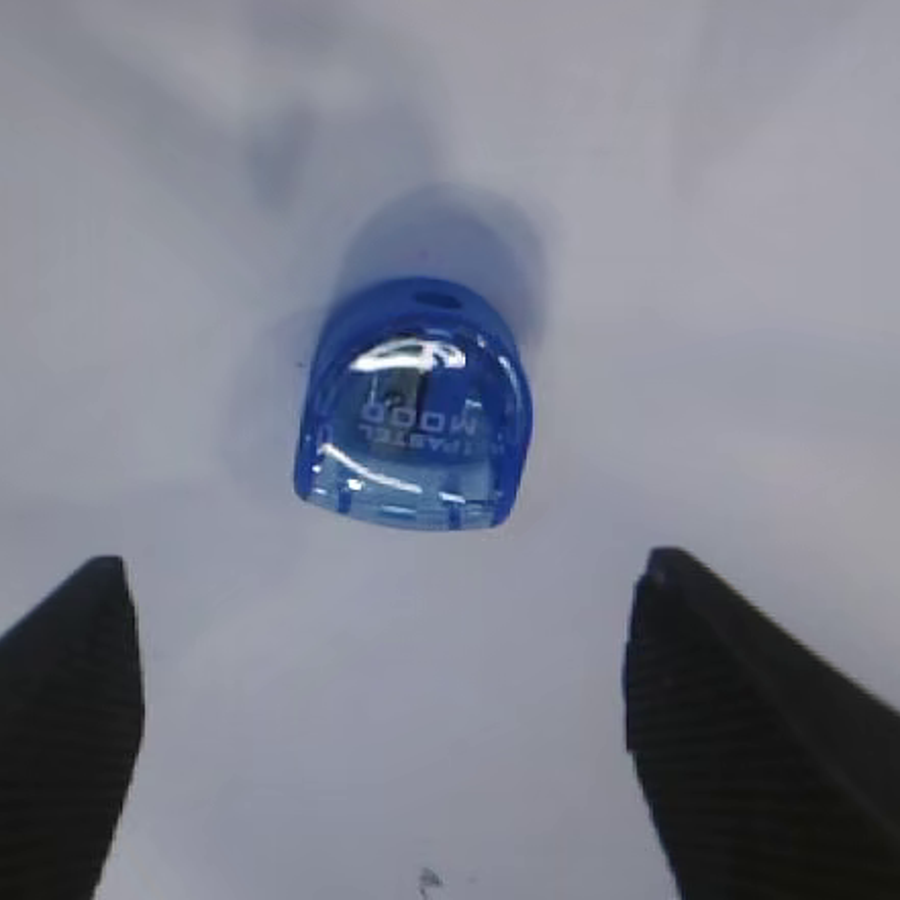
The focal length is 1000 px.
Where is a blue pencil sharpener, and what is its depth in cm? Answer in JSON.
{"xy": [417, 415], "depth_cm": 15.4}
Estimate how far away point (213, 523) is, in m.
0.182
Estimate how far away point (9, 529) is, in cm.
18.2
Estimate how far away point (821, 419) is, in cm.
17.3
